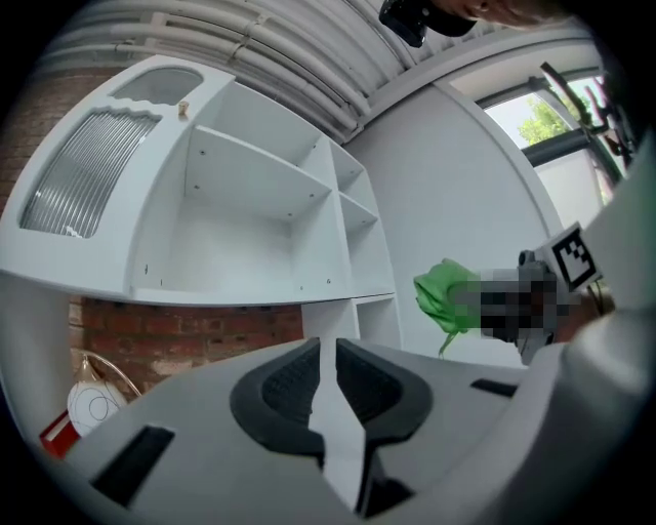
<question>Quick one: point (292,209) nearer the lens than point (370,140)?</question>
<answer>Yes.</answer>
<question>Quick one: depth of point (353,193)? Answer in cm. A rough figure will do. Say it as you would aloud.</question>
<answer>Seventy-seven centimetres.</answer>
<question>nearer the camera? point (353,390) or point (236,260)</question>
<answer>Point (353,390).</answer>
